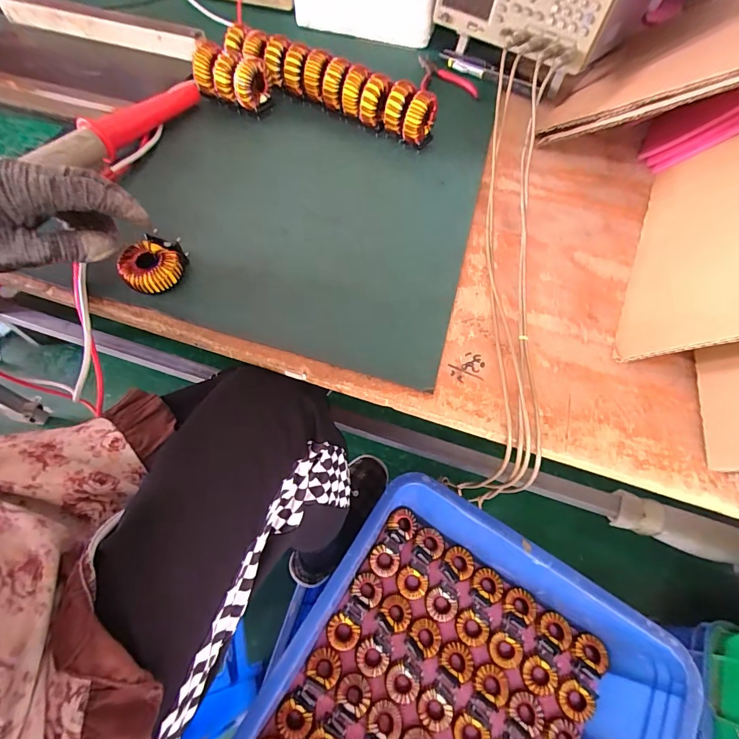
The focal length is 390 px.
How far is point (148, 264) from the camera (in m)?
0.330
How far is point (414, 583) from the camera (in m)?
0.599
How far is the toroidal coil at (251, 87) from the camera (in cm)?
45.6
